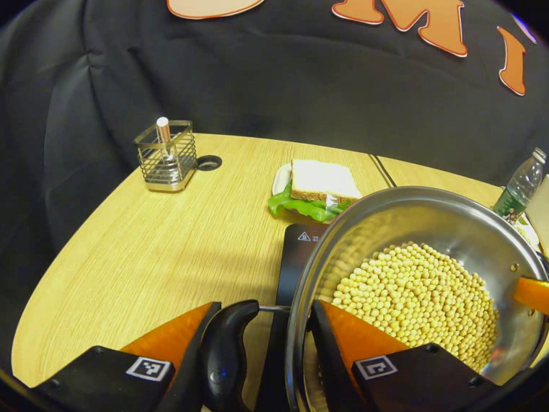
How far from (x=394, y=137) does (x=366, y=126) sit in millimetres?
85

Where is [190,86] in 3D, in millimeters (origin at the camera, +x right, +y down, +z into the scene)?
(-223, -369, 515)

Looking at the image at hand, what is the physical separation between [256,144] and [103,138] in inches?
17.40

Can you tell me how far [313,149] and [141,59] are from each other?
0.573 meters

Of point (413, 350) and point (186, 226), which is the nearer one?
point (413, 350)

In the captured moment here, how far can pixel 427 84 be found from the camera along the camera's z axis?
1.252 ft

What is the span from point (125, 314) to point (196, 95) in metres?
0.596

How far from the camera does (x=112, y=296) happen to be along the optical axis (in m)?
0.224

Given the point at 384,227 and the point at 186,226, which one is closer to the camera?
the point at 384,227

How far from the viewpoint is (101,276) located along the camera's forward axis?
243mm

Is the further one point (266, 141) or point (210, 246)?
point (266, 141)

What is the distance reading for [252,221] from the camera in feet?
1.187

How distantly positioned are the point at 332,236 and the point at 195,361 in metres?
0.117

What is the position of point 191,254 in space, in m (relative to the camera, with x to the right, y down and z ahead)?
(-0.114, 0.077, 0.299)

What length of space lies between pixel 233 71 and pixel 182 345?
60.4 centimetres

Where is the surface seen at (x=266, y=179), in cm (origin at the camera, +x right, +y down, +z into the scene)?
(-1.6, -6.1, 45.9)

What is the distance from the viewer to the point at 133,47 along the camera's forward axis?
39.5 centimetres

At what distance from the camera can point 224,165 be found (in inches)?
19.18

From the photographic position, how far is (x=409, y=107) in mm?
442

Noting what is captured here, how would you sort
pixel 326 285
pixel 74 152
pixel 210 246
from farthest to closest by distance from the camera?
pixel 74 152, pixel 210 246, pixel 326 285

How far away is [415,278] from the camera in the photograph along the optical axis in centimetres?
18.9

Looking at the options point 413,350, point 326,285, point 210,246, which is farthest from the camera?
point 210,246

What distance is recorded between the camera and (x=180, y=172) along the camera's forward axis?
0.381 metres
